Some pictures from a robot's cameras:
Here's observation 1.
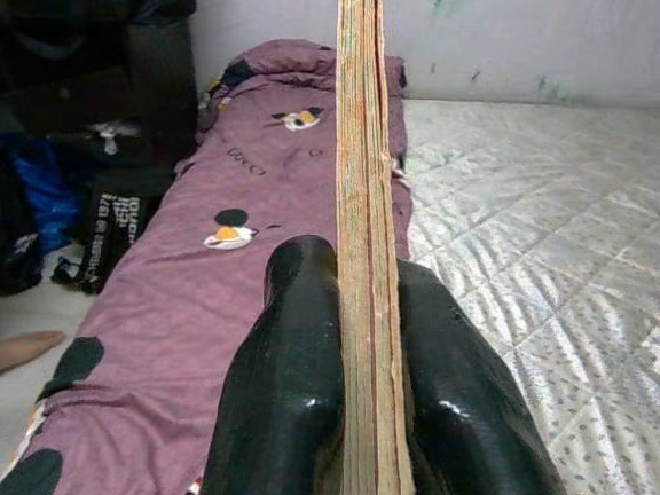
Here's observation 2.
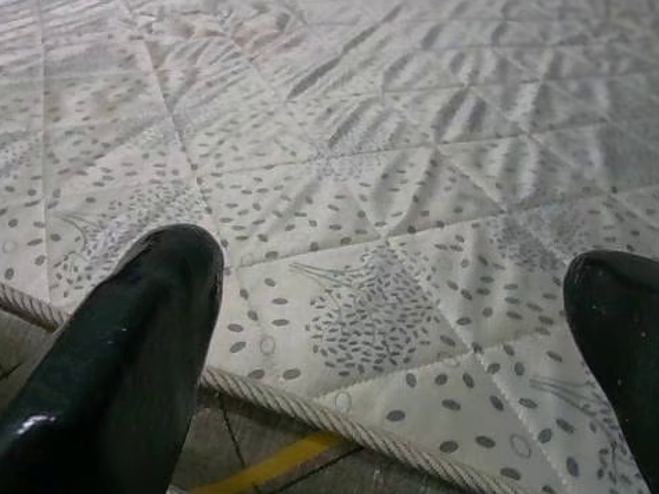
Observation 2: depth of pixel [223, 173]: 0.421 metres
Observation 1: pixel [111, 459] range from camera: 0.430 metres
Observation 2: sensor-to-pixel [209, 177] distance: 0.415 metres
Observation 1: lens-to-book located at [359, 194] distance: 0.090 metres
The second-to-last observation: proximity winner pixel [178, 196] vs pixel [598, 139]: pixel [178, 196]
